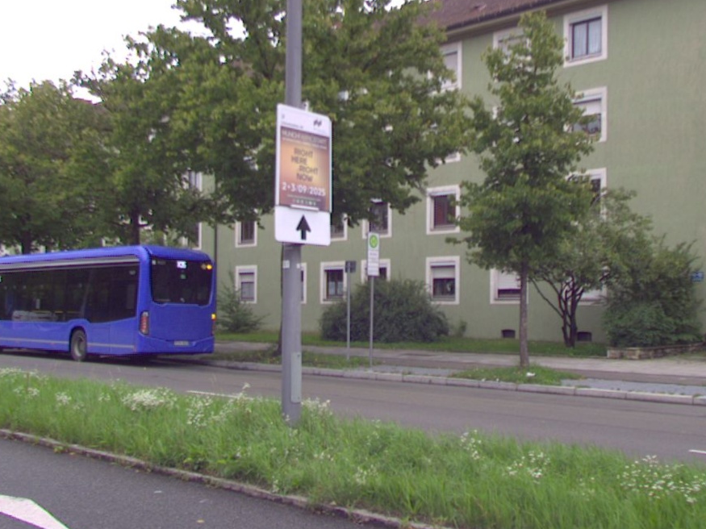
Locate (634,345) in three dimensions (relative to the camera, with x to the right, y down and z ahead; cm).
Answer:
(792, 223, 2242)

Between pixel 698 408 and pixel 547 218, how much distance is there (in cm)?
509

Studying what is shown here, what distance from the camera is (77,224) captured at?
110ft

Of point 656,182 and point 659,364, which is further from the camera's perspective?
point 656,182

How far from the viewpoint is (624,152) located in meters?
28.6

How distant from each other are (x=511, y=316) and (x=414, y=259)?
5359mm

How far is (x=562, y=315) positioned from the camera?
29.9 metres

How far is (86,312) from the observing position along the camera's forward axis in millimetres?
24083

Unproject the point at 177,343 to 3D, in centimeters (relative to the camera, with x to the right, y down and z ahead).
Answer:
(-484, 216, 2235)

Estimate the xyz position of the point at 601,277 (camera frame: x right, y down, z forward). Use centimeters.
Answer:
(720, 38, 2316)

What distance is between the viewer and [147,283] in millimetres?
21841

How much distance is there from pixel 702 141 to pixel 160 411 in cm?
2391

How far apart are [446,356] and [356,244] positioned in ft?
42.6

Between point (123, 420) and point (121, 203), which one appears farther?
point (121, 203)

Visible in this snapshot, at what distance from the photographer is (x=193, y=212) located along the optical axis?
2837 cm

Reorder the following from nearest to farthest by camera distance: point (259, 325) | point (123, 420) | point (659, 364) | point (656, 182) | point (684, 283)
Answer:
1. point (123, 420)
2. point (659, 364)
3. point (684, 283)
4. point (656, 182)
5. point (259, 325)

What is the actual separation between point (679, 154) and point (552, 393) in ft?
47.1

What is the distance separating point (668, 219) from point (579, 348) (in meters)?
5.75

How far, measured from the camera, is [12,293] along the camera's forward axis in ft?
91.8

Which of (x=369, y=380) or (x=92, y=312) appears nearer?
(x=369, y=380)

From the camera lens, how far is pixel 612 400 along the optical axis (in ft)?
49.5

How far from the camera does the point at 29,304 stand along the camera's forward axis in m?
28.0

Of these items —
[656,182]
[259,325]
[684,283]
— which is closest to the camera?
[684,283]
